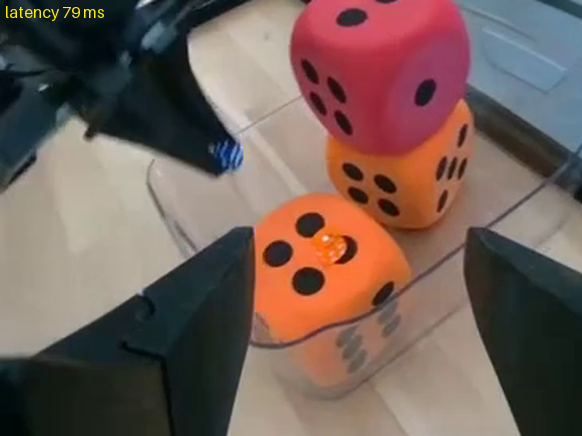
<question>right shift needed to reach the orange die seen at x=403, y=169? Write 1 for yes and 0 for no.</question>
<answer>1</answer>
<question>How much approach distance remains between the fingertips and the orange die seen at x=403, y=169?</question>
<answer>The forward distance from the fingertips along the approach axis to the orange die seen at x=403, y=169 is 20.1 cm.</answer>
